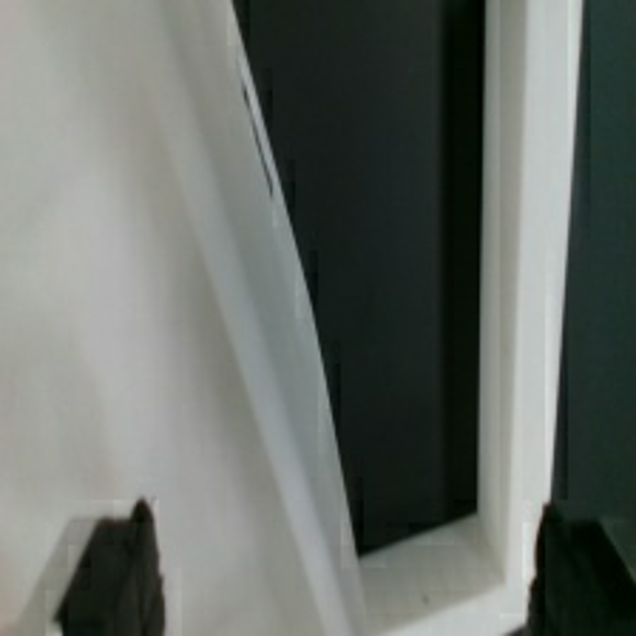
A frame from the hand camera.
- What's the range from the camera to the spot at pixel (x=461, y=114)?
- 188 millimetres
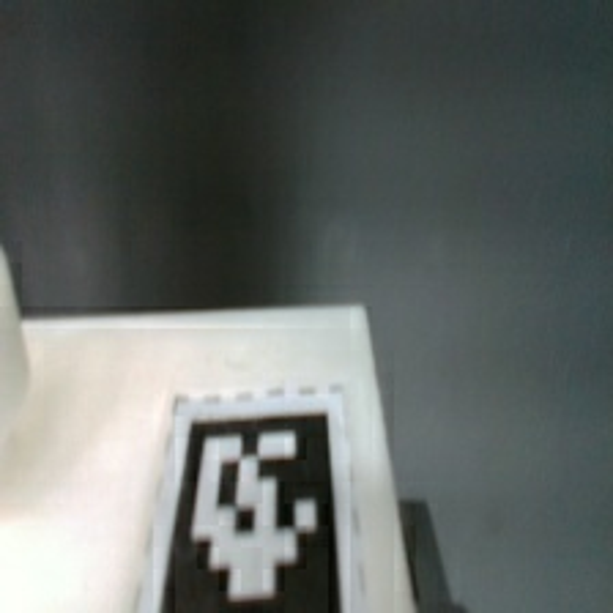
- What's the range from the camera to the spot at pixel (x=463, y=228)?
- 144 millimetres
